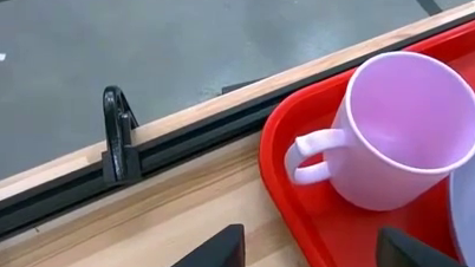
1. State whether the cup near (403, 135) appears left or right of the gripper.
Right, that's it.
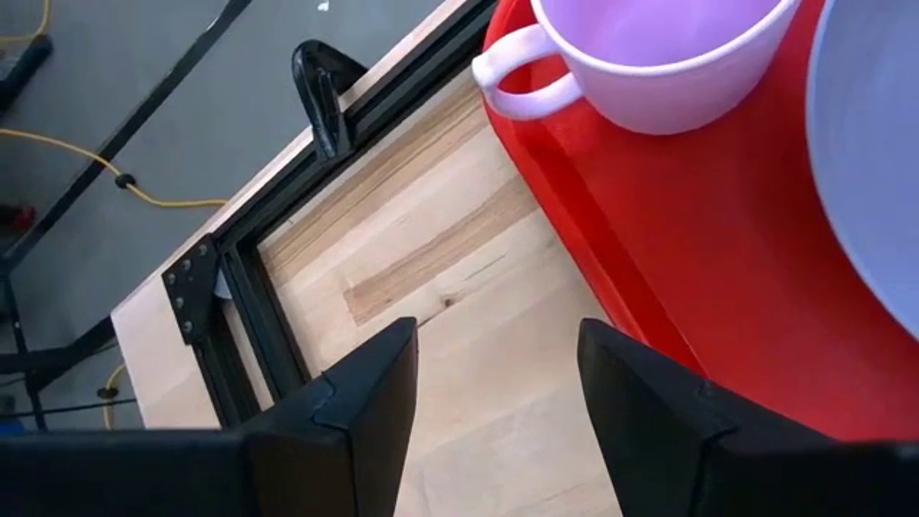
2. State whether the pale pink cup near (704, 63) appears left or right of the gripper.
Right, that's it.
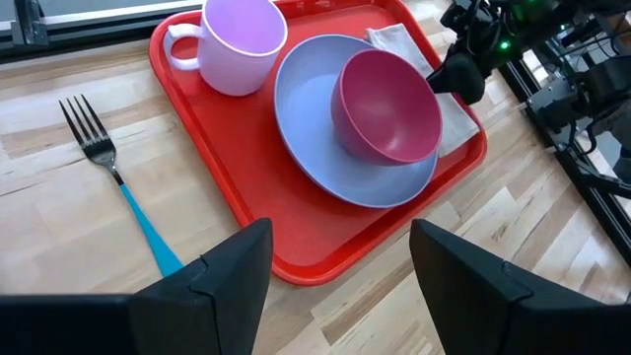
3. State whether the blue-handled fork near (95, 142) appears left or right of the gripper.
Left, that's it.
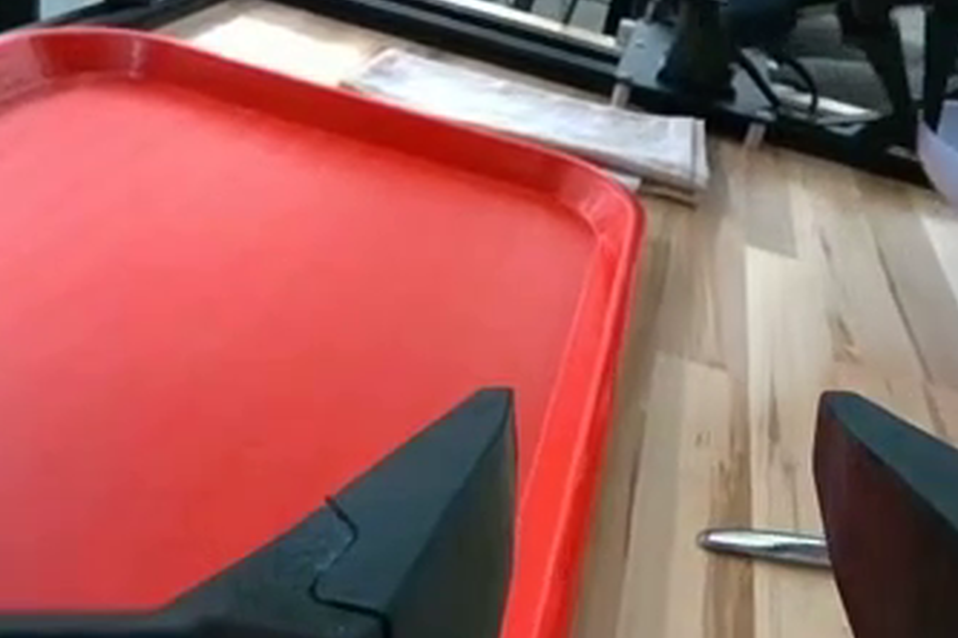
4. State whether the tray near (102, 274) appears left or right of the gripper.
Left, that's it.
